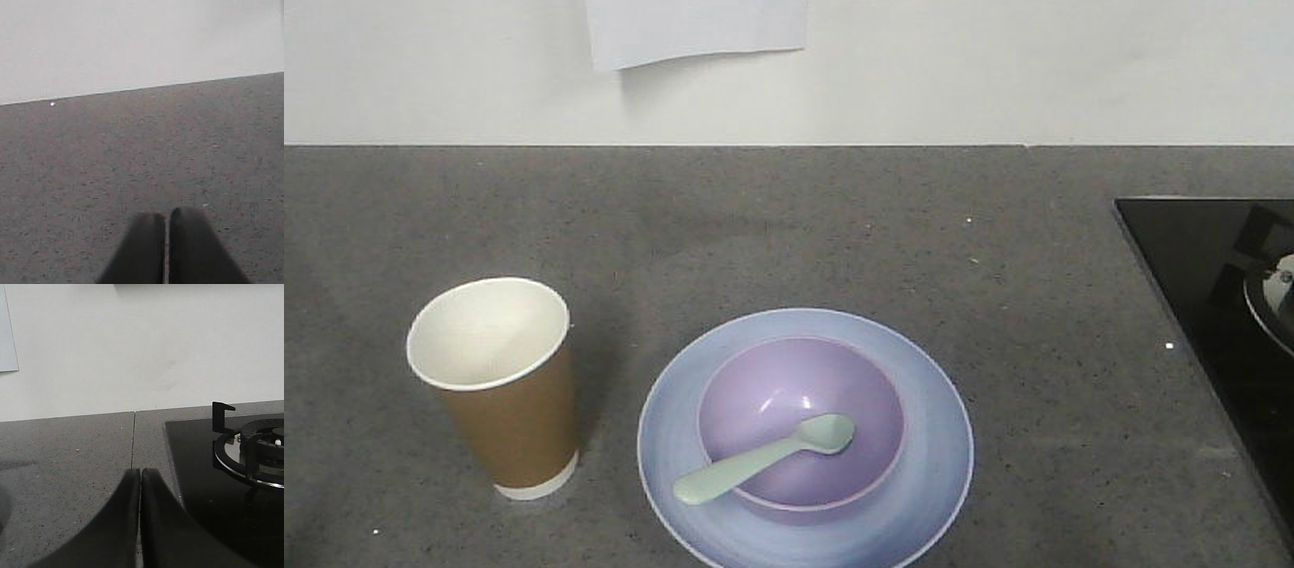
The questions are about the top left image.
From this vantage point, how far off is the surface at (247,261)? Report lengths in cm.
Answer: about 33.2 cm
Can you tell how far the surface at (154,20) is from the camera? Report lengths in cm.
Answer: about 63.2 cm
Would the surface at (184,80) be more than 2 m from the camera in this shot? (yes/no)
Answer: no
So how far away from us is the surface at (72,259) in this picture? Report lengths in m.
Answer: about 0.352 m
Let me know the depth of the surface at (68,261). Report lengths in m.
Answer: about 0.350 m
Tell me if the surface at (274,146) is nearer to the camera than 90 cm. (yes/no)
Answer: yes
